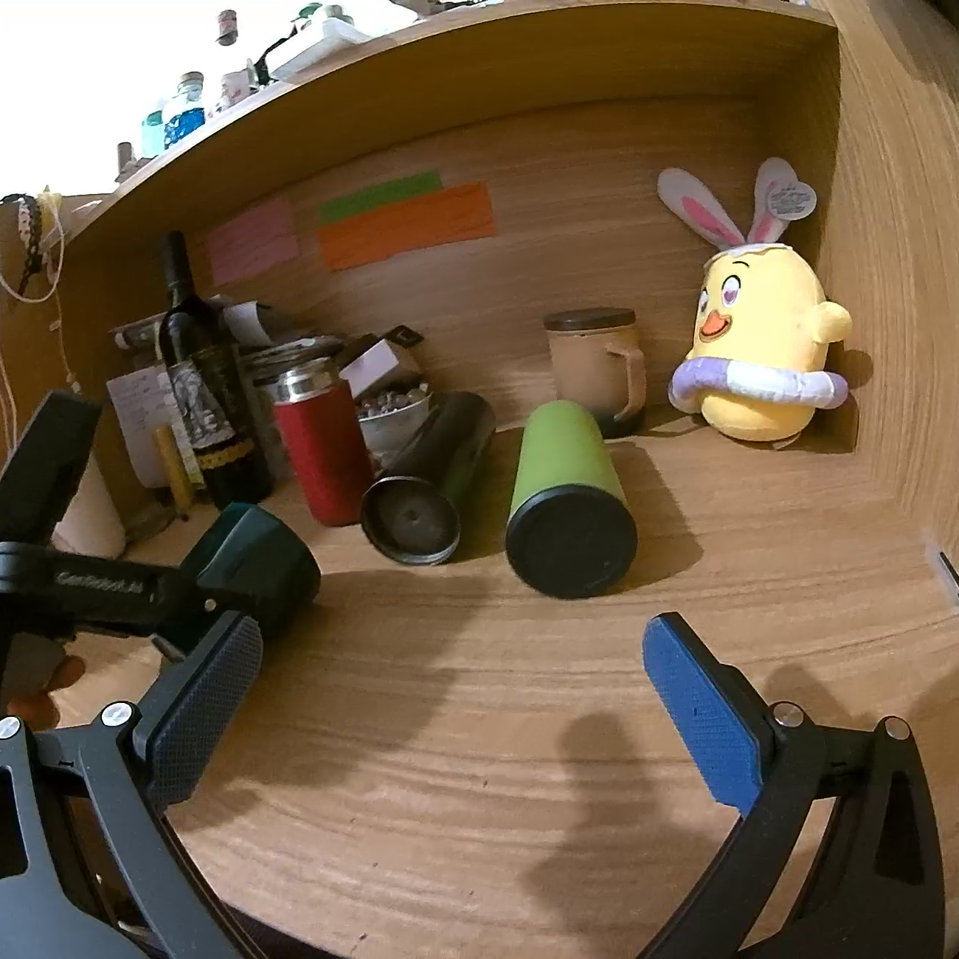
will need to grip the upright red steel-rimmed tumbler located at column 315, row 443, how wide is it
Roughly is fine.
around 60 millimetres
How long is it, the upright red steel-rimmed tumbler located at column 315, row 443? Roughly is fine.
around 131 millimetres
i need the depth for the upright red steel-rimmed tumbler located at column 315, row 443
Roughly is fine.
around 329 millimetres
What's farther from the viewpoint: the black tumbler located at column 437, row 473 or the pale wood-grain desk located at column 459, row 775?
the black tumbler
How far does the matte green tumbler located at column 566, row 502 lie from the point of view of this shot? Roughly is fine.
around 206 millimetres
